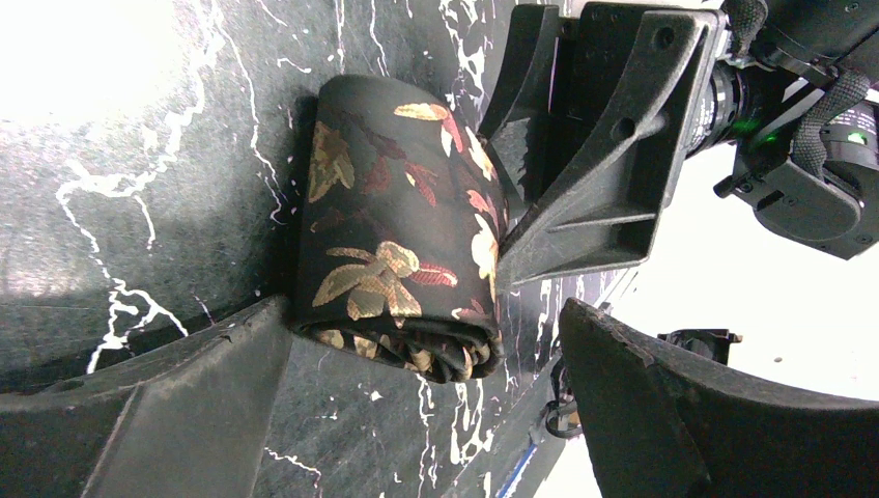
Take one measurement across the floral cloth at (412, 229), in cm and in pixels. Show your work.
Actual size ≈ 6.4 cm
Edges: (304, 219), (497, 238)
Size in the image = √((497 − 304)² + (238 − 219)²) = 194 px
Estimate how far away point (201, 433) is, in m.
0.091
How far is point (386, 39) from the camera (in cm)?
17.8
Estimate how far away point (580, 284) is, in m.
0.467
